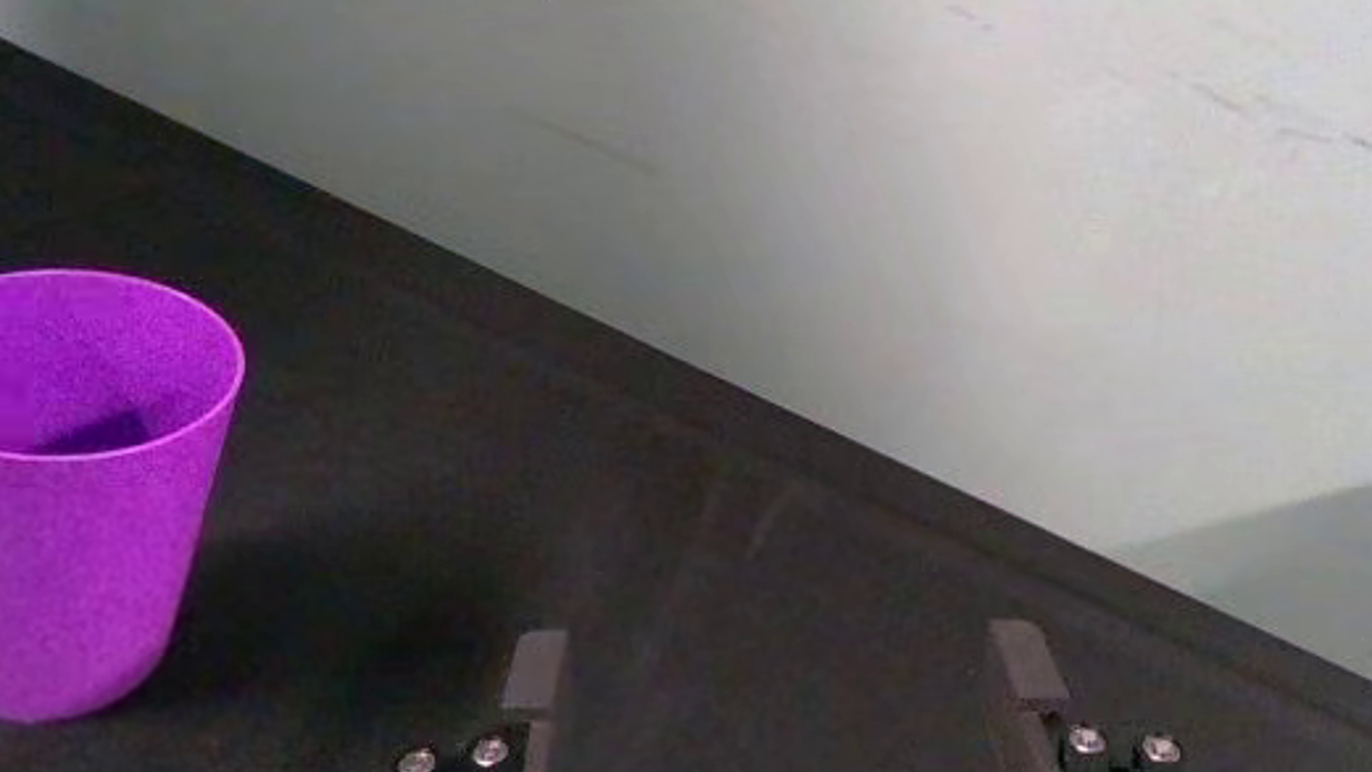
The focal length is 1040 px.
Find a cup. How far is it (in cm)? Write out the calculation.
Position in the image: (56, 407)
Opposite edges: (29, 271), (137, 684)
Span in the image = sqrt((137 - 29)^2 + (684 - 271)^2) = 427 px
Physical span ≈ 9.5 cm
Distance from the camera = focal length * physical span / span in the image = 1040 * 9.5 / 427 = 23.1 cm
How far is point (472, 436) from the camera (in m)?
0.359
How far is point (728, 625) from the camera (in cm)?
32.3
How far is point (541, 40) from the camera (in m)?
0.734
